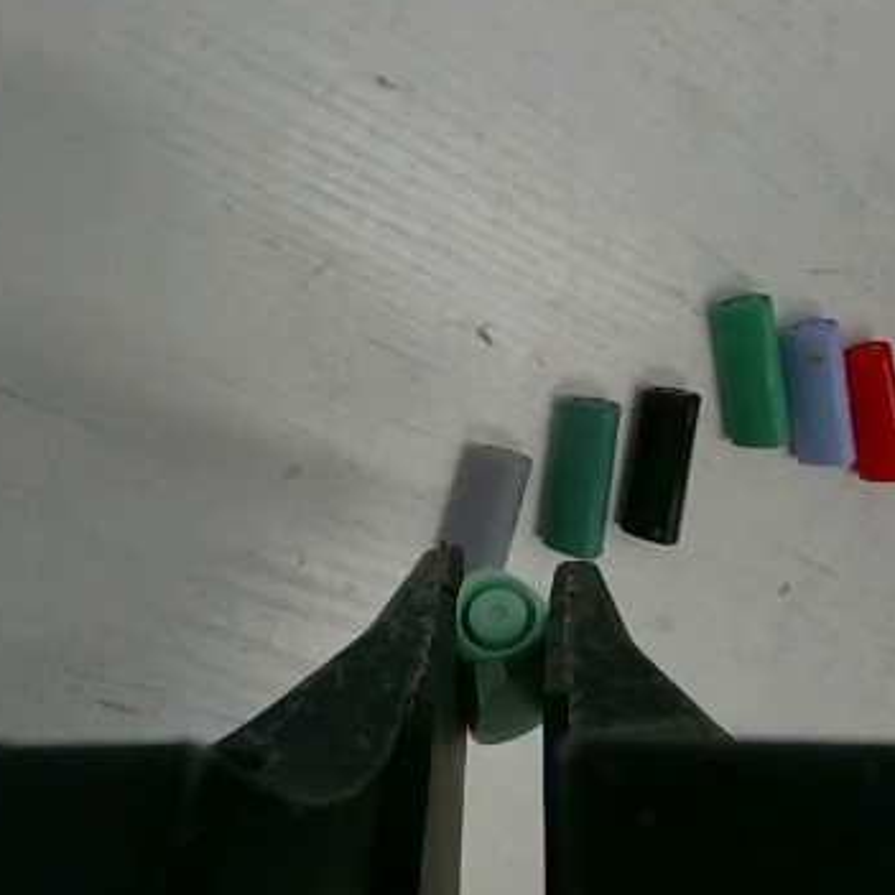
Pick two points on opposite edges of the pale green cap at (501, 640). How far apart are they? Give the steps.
Actual size: about 2.2 cm
Opposite edges: (501, 569), (501, 743)
Size in pixels = 743 - 569 = 174 px
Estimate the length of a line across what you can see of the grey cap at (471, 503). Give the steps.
Actual size: about 1.5 cm
Opposite edges: (446, 497), (518, 516)
Size in pixels = sqrt((518 - 446)^2 + (516 - 497)^2) = 74 px
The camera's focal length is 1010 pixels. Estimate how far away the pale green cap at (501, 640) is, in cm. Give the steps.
Distance from the camera = focal length * actual size / size in pixels = 1010 * 2.2 / 174 = 12.8 cm
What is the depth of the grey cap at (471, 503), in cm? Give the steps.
Distance from the camera = focal length * actual size / size in pixels = 1010 * 1.5 / 74 = 20.5 cm
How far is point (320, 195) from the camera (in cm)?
17.0
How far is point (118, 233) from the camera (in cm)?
16.0
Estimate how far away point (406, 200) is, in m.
0.176
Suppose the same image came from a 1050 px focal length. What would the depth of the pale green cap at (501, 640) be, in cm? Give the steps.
Distance from the camera = focal length * actual size / size in pixels = 1050 * 2.2 / 174 = 13.3 cm
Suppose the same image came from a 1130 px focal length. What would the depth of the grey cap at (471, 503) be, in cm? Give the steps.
Distance from the camera = focal length * actual size / size in pixels = 1130 * 1.5 / 74 = 22.9 cm
